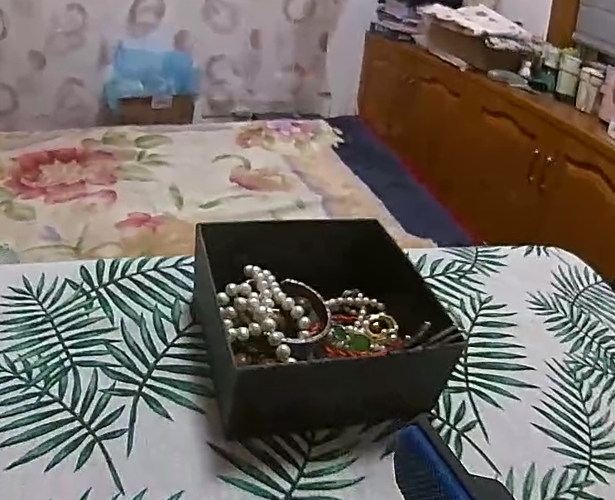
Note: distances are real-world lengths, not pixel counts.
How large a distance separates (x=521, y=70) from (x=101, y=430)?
6.154 feet

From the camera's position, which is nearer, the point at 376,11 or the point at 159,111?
the point at 159,111

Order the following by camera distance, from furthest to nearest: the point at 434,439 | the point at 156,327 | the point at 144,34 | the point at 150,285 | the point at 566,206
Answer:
the point at 144,34
the point at 566,206
the point at 150,285
the point at 156,327
the point at 434,439

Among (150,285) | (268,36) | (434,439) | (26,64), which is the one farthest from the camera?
(268,36)

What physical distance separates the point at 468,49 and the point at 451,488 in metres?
1.878

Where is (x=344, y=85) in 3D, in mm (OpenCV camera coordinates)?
(200, -774, 2338)

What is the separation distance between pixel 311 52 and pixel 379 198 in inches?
47.50

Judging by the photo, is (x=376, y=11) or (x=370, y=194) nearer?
(x=370, y=194)

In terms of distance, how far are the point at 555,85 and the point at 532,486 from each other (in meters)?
1.815

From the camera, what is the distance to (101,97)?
190.9cm

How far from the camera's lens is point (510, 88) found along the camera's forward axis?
1.574 m

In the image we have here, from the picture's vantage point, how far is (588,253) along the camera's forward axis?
1315mm

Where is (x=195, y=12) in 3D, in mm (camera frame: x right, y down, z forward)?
(-415, -989, 1907)

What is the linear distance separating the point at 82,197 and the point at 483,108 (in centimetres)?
133.7

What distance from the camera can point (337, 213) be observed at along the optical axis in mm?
1097

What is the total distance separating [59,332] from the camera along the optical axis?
289mm

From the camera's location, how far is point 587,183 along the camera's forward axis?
1304 millimetres

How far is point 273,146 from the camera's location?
136.8cm

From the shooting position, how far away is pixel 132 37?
1.857m

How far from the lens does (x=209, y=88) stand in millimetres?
2080

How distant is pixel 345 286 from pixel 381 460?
5.54 inches

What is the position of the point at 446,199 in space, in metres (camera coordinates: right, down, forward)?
(0.538, -0.196, 1.901)

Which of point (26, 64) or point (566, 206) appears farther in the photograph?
point (26, 64)
